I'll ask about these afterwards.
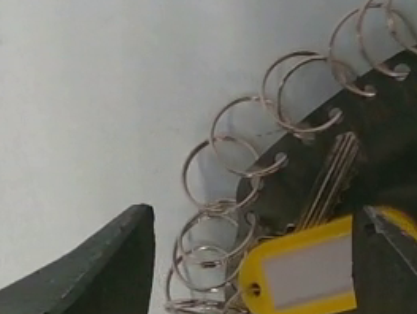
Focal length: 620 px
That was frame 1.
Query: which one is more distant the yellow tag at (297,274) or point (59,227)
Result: point (59,227)
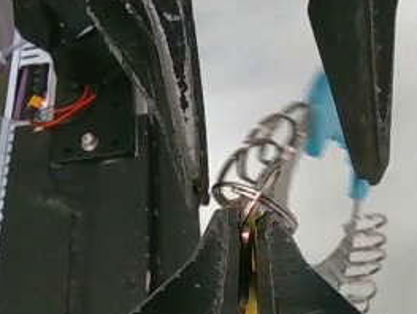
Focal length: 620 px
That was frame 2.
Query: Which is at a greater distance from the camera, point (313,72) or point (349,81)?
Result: point (313,72)
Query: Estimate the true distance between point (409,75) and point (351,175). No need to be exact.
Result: ~0.11 m
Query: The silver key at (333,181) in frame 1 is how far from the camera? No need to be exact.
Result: ~0.16 m
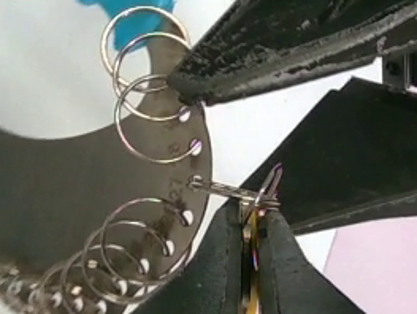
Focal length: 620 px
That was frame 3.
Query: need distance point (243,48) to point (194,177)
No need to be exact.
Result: ~0.04 m
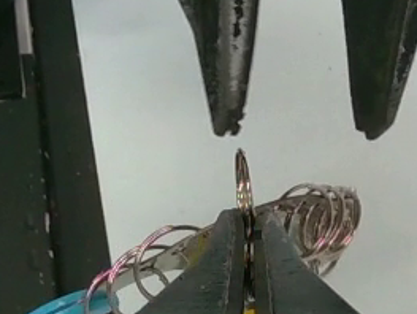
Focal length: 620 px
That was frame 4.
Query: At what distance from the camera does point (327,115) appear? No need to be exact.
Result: ~0.53 m
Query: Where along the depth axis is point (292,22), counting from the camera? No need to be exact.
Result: ~0.57 m
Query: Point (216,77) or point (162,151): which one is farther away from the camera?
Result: point (162,151)
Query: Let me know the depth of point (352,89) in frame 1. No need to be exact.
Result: ~0.16 m
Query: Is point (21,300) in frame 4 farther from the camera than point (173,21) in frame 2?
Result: yes
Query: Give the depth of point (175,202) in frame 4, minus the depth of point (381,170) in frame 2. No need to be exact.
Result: 0.32 m
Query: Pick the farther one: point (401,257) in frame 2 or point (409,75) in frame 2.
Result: point (409,75) in frame 2
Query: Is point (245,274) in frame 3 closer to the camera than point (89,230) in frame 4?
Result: yes
